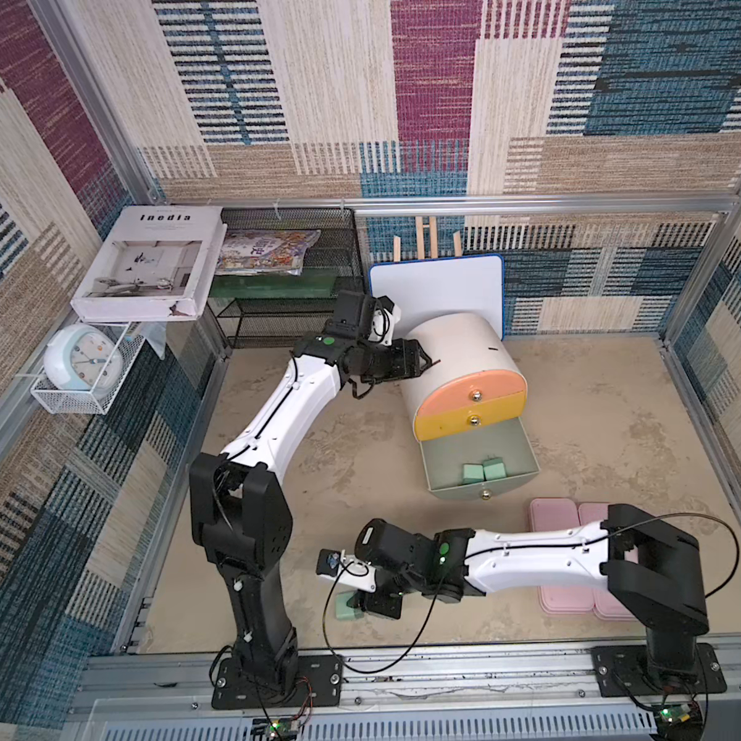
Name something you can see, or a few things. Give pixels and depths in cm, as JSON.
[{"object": "blue framed whiteboard", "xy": [473, 285], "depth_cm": 106.9}, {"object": "white magazine book", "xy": [155, 263], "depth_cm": 76.4}, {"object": "colourful snack bag", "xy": [271, 251], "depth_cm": 85.4}, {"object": "white alarm clock", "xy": [78, 356], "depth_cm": 65.8}, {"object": "white wire basket", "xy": [86, 364], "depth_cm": 66.6}, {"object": "black wire shelf", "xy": [283, 275], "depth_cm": 83.0}]
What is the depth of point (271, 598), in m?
0.593
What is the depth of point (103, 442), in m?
0.822
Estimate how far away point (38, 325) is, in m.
0.691
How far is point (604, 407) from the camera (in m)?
1.106
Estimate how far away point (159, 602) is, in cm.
84.2
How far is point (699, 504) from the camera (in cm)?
94.0
